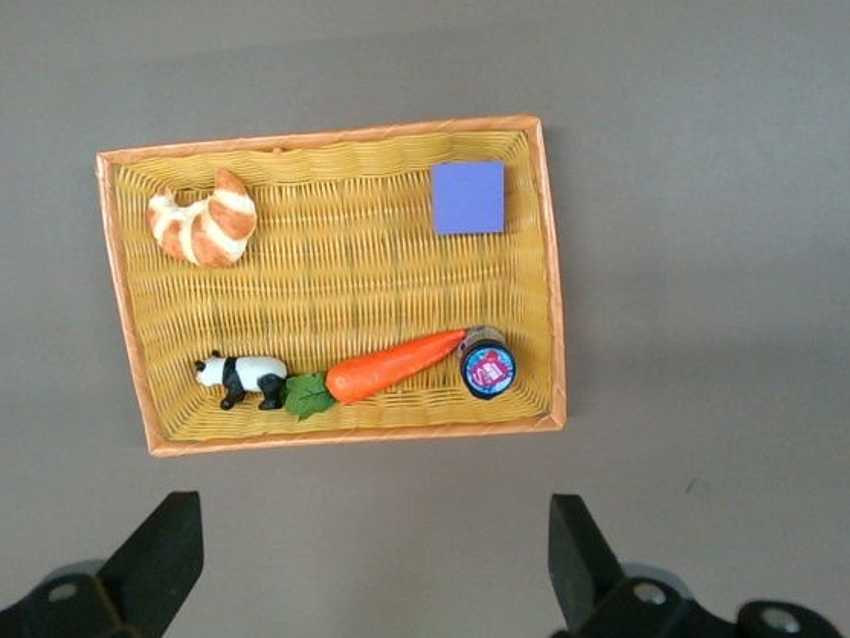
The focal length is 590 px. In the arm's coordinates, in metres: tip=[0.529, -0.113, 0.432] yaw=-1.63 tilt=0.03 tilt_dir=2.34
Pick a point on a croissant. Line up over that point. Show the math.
Croissant: pixel (209, 231)
Spot straight below the gripper: (411, 321)
Offset right in the picture ≈ -0.180 m
Offset up in the picture ≈ 0.092 m
Picture right, in the arm's axes = (cos(yaw), sin(yaw)) = (cos(-1.63), sin(-1.63)) = (-0.059, -0.998)
Picture up, in the arm's axes = (-sin(yaw), cos(yaw)) = (0.998, -0.059)
Move = offset right × picture right + offset up × picture up = -0.180 × (-0.059, -0.998) + 0.092 × (0.998, -0.059) = (0.102, 0.174) m
Goal = tip + move = (0.529, -0.113) + (0.102, 0.174) = (0.631, 0.061) m
Distance to move = √(0.102² + 0.174²) = 0.202 m
Lined up before the move (within 0.02 m)? 0.202 ≥ 0.02, so no
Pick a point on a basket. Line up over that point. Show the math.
Basket: pixel (344, 275)
Spot straight below the gripper: (411, 321)
Offset right in the picture ≈ -0.065 m
Offset up in the picture ≈ 0.046 m
Picture right, in the arm's axes = (cos(yaw), sin(yaw)) = (cos(-1.63), sin(-1.63)) = (-0.059, -0.998)
Picture up, in the arm's axes = (-sin(yaw), cos(yaw)) = (0.998, -0.059)
Move = offset right × picture right + offset up × picture up = -0.065 × (-0.059, -0.998) + 0.046 × (0.998, -0.059) = (0.050, 0.062) m
Goal = tip + move = (0.529, -0.113) + (0.050, 0.062) = (0.579, -0.051) m
Distance to move = √(0.050² + 0.062²) = 0.080 m
Lined up before the move (within 0.02 m)? 0.080 ≥ 0.02, so no
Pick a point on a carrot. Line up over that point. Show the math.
Carrot: pixel (354, 379)
Spot straight below the gripper: (411, 321)
Offset right in the picture ≈ -0.053 m
Offset up in the picture ≈ -0.050 m
Picture right, in the arm's axes = (cos(yaw), sin(yaw)) = (cos(-1.63), sin(-1.63)) = (-0.059, -0.998)
Picture up, in the arm's axes = (-sin(yaw), cos(yaw)) = (0.998, -0.059)
Move = offset right × picture right + offset up × picture up = -0.053 × (-0.059, -0.998) + (-0.050) × (0.998, -0.059) = (-0.047, 0.056) m
Goal = tip + move = (0.529, -0.113) + (-0.047, 0.056) = (0.482, -0.057) m
Distance to move = √((-0.047)² + 0.056²) = 0.073 m
Lined up before the move (within 0.02 m)? 0.073 ≥ 0.02, so no
